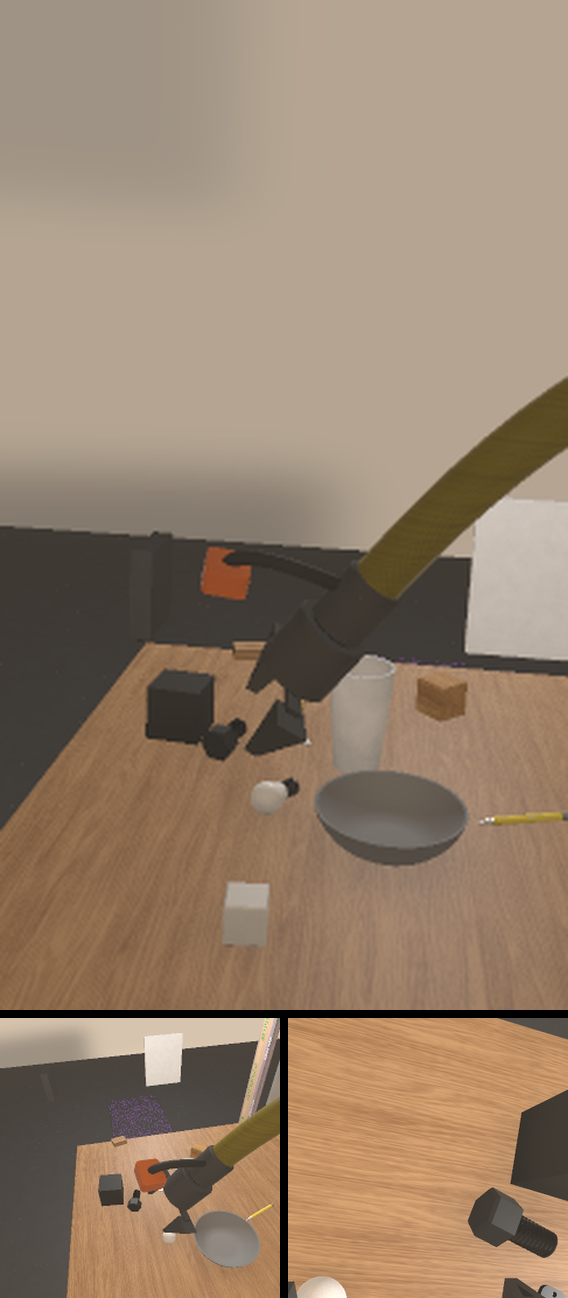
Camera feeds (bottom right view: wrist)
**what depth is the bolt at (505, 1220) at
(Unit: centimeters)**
21.6 centimeters

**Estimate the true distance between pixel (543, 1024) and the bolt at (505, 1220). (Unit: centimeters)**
142.4 centimeters

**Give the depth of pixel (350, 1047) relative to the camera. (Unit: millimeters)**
233 millimeters

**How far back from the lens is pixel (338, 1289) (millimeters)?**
181 millimeters

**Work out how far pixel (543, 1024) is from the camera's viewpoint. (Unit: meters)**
1.441 meters

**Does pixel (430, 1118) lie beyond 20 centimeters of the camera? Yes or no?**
yes

